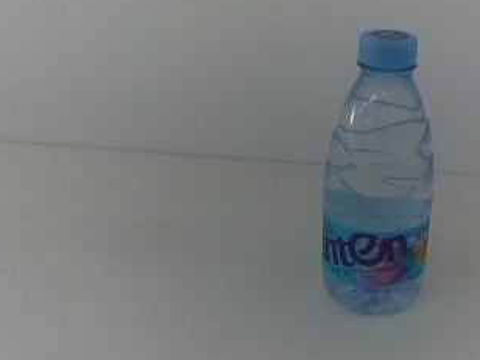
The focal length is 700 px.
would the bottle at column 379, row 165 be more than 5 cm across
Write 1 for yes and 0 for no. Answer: 1
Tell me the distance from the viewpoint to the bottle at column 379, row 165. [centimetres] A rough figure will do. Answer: Estimated at 39 cm.
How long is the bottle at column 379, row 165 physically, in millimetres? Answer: 166 mm end to end.
